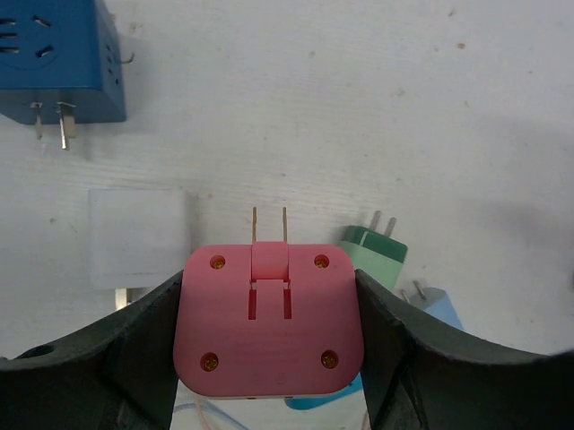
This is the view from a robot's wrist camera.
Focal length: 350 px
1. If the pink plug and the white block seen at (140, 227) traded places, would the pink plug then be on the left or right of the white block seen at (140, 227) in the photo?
left
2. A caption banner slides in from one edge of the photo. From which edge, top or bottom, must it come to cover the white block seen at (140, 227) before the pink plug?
top
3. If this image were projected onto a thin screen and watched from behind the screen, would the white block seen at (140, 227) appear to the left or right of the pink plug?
right
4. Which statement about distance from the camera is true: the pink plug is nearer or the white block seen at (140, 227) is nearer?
the pink plug is nearer
